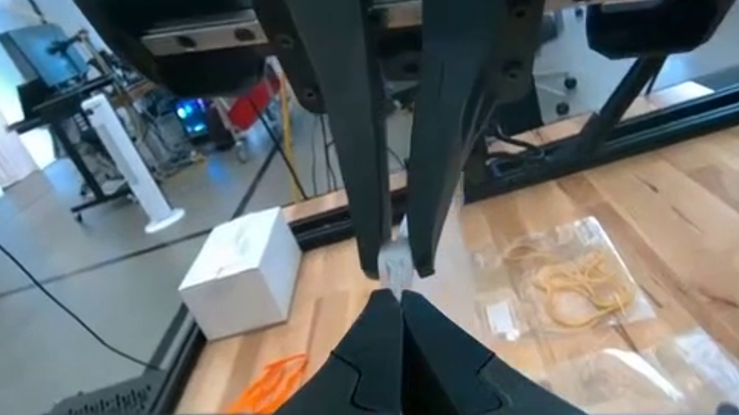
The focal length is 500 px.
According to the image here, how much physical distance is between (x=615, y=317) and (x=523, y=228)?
176 millimetres

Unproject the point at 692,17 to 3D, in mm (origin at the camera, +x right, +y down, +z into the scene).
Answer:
(100, -59, 158)

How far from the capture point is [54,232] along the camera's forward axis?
4062mm

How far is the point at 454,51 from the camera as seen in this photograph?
127 millimetres

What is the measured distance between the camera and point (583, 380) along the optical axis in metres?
0.370

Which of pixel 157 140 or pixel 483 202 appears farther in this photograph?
pixel 157 140

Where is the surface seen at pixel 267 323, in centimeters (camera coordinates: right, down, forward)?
(-11.8, 13.5, 56.5)

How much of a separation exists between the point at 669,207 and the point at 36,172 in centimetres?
547.0

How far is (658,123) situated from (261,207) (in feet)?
8.407

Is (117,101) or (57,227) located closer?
(117,101)

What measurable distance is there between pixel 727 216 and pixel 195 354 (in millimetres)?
570

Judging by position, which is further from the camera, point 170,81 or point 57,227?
point 57,227

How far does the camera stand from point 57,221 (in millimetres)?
4311

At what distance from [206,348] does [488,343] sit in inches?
13.04

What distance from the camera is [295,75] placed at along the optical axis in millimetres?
158

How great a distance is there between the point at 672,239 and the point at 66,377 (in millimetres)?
2303

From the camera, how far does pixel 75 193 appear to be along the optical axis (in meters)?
4.448

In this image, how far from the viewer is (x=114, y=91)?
3796 millimetres

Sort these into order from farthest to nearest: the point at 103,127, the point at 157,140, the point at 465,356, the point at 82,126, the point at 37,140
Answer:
the point at 37,140 → the point at 157,140 → the point at 82,126 → the point at 103,127 → the point at 465,356

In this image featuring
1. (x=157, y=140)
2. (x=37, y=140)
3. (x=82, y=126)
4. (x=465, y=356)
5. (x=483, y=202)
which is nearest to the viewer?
(x=465, y=356)

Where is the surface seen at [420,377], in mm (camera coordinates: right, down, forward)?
(8, 28, 81)

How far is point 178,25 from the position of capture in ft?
0.538

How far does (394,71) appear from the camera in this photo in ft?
0.533
